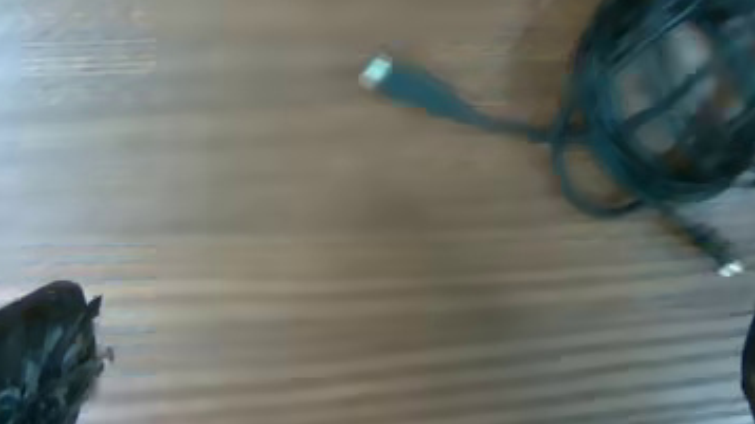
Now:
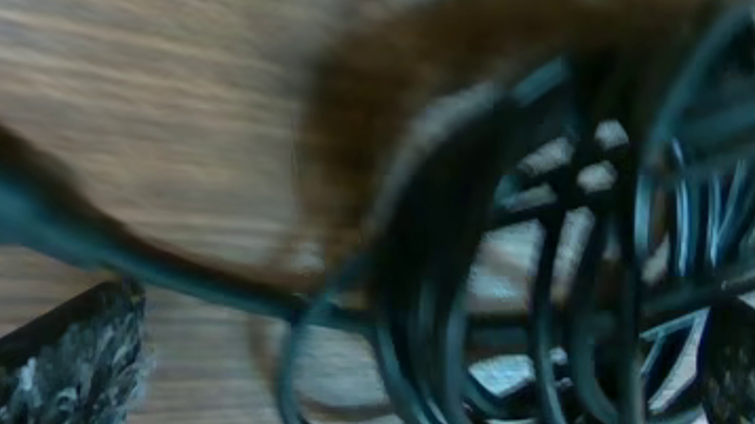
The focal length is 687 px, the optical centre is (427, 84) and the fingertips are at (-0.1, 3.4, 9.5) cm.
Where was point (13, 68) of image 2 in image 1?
[428, 50]
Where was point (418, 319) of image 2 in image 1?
[612, 113]
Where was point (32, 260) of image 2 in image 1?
[447, 124]
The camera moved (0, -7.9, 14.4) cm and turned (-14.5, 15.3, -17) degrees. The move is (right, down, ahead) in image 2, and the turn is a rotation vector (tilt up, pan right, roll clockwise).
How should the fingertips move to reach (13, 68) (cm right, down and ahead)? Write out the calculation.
In image 1: (428, 50)
Lens distortion: small
With the camera's turn undone = (428, 50) rotated by (14.5, -15.3, 17) degrees = (276, -160)
Shift in x = 276 - 13 = 263 px
Pixels from centre = 276 - 427 = -151 px
Depth = (focal length * move right - pixels from centre * move ahead) / shift = (687 * 0 - (-151) * 14.4) / 263 = (0 - (-2174.4)) / 263 = 2174.4 / 263 = 8.3 cm
Right of the camera = (x - centre x) * depth / focal length = (13 - 427) * 8.3 / 687 = -5.0 cm
Down from the camera = (y - centre y) * depth / focal length = (68 - 84) * 8.3 / 687 = -0.2 cm
Offset = (right, down, depth) - fingertips = (-5.0, -0.2, 8.3) - (-0.1, 3.4, 9.5) = (-4.9, -3.6, -1.2) cm
If I closed now, would that point be between the fingertips? no
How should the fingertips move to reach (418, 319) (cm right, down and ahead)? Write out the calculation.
In image 1: (612, 113)
Lens distortion: small
With the camera's turn undone = (612, 113) rotated by (14.5, -15.3, 17) degrees = (437, -34)
Shift in y = -34 - 319 = -353 px
Pixels from centre = -34 - 84 = -118 px
Depth = (focal length * move down - pixels from centre * move ahead) / shift = (687 * (-7.9) - (-118) * 14.4) / (-353) = (-5427.3 - (-1699.2)) / (-353) = -3728.1 / (-353) = 10.6 cm
Right of the camera = (x - centre x) * depth / focal length = (418 - 427) * 10.6 / 687 = -0.1 cm
Down from the camera = (y - centre y) * depth / focal length = (319 - 84) * 10.6 / 687 = 3.6 cm
Offset = (right, down, depth) - fingertips = (-0.1, 3.6, 10.6) - (-0.1, 3.4, 9.5) = (0.0, 0.2, 1.1) cm
If I closed now, would that point be between the fingertips? maybe
